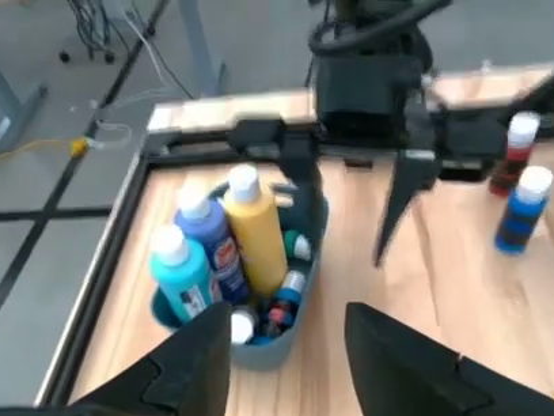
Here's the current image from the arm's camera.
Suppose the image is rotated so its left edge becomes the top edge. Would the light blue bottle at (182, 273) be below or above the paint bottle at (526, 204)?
above
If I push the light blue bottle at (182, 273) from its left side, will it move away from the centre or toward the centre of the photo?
toward the centre
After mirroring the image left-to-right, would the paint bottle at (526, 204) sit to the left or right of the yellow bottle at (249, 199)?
left
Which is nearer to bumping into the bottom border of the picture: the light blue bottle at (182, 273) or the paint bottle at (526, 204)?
the light blue bottle
